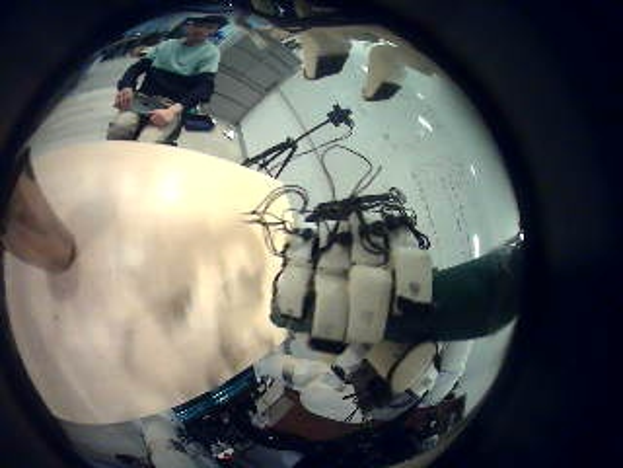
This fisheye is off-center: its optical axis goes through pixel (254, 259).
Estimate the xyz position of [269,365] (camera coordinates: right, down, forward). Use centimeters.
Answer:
(4.5, 38.3, 45.3)

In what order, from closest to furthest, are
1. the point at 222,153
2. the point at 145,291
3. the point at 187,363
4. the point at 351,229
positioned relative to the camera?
the point at 351,229
the point at 145,291
the point at 187,363
the point at 222,153

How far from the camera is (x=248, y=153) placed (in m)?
1.559

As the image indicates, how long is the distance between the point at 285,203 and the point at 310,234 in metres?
0.742

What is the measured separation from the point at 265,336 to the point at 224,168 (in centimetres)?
65.8

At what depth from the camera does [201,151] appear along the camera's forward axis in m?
1.230

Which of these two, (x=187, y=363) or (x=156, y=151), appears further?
(x=156, y=151)

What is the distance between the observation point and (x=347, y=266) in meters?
0.072

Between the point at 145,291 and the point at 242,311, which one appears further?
the point at 242,311

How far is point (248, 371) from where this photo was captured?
1.513 feet

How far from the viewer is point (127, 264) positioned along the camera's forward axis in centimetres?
25.9

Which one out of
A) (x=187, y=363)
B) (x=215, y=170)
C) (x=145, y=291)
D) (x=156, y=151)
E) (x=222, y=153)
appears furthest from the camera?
(x=222, y=153)

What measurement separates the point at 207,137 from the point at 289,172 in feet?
3.474

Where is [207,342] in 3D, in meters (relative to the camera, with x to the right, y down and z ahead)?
(-0.136, 0.225, 0.352)

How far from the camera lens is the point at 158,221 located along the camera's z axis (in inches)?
12.74

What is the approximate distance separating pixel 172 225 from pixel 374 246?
0.414 m

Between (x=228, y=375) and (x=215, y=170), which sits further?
(x=215, y=170)

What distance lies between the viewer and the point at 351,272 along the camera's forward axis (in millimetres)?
67

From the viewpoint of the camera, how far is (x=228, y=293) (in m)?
0.430

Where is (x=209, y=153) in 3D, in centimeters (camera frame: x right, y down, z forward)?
(-51.3, -114.3, 129.3)

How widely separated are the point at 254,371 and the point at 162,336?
37.4cm

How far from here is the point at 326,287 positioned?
0.247 ft

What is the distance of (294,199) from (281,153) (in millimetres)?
475
